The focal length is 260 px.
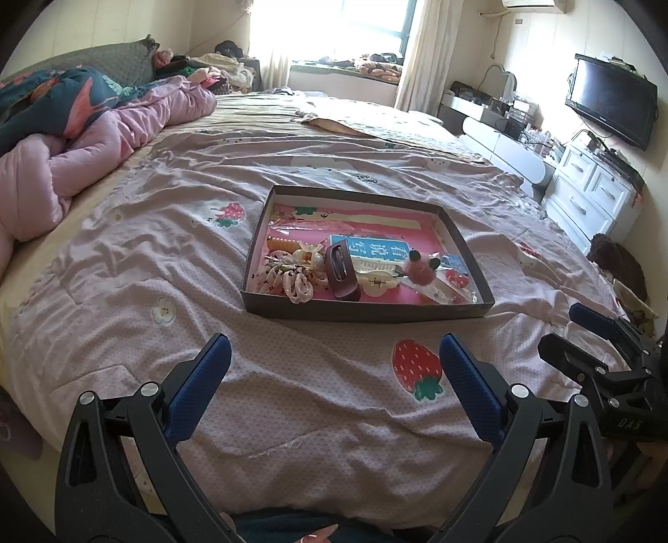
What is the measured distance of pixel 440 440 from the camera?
0.182 meters

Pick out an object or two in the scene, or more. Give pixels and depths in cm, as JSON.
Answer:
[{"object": "bed", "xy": [125, 292], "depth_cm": 23.4}]

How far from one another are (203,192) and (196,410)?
1.407 feet

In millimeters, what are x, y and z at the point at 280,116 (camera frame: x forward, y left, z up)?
(952, 225, 642)

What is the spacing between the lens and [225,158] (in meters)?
0.540

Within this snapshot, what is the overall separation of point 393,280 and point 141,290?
0.306 m

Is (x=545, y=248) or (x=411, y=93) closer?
(x=545, y=248)

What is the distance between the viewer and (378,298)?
0.996 feet

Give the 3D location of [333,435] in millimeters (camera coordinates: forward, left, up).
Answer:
(182, 0, -140)

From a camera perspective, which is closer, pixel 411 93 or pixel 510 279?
pixel 510 279

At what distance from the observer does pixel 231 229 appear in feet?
1.152

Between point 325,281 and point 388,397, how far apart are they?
14.4 centimetres

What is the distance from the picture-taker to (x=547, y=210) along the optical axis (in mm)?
1182

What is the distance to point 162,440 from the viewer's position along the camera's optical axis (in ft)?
0.144

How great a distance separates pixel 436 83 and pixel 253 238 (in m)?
2.970

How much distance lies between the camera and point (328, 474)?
159 millimetres

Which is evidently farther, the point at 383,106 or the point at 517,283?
the point at 383,106

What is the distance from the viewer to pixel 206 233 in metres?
0.336
